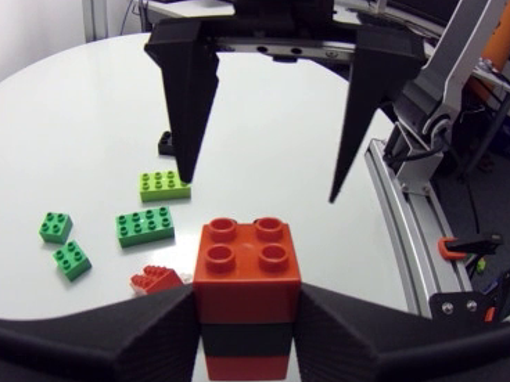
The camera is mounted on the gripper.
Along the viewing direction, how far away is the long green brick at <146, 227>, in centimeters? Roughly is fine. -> 33
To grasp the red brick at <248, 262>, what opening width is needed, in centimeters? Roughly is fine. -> 3
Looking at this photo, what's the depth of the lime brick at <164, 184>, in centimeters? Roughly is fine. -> 38
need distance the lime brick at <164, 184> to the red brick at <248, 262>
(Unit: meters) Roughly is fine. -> 0.30
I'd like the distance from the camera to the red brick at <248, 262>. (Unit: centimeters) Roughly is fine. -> 10
